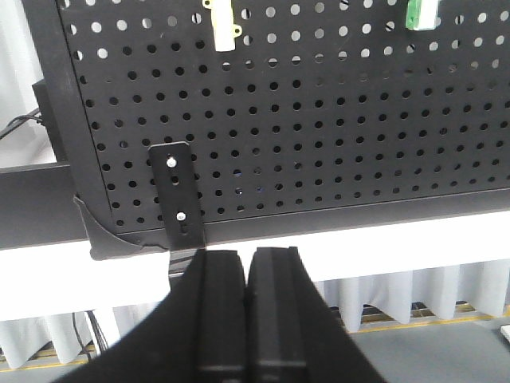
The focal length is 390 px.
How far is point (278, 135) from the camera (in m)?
0.295
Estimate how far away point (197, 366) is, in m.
0.067
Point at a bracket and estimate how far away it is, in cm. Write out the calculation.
Position in the image: (170, 159)
Endpoints: (159, 200), (197, 193)
Size in the image = sqrt((197 - 159)**2 + (200 - 193)**2) = 39 px
Real size ~ 3.0 cm
Depth = focal length * real size / size in the image = 390 * 3.0 / 39 = 30.0 cm
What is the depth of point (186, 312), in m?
0.079
